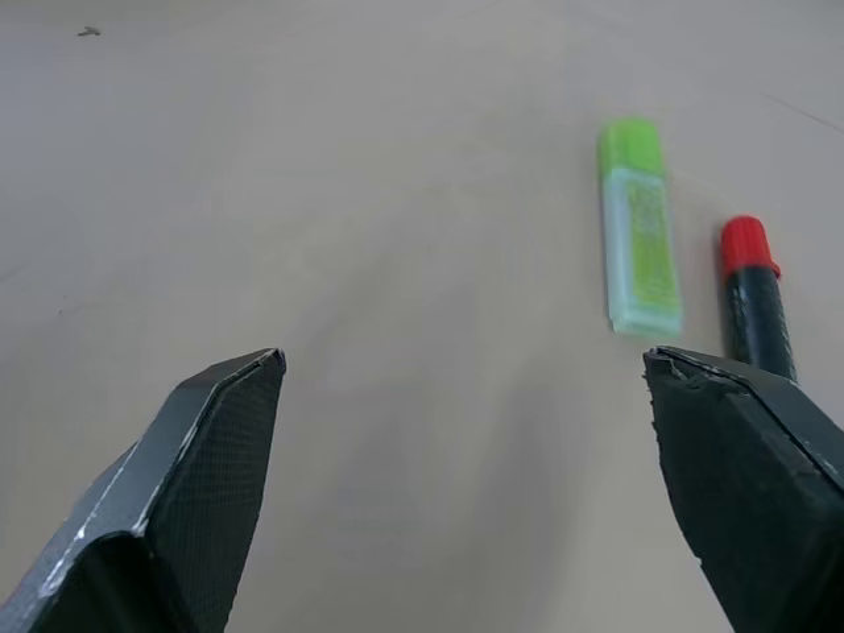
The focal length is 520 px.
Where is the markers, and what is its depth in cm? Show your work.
Position in the image: (638, 230)
Edge pixels: (603, 231), (667, 226)
Size in the image = √((667 − 603)² + (231 − 226)²) = 64 px
Physical size ≈ 2.7 cm
Distance from the camera = focal length × physical size / size in the image = 520 × 2.7 / 64 = 21.9 cm
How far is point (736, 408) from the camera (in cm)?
6.9
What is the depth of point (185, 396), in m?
0.07
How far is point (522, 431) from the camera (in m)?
0.16
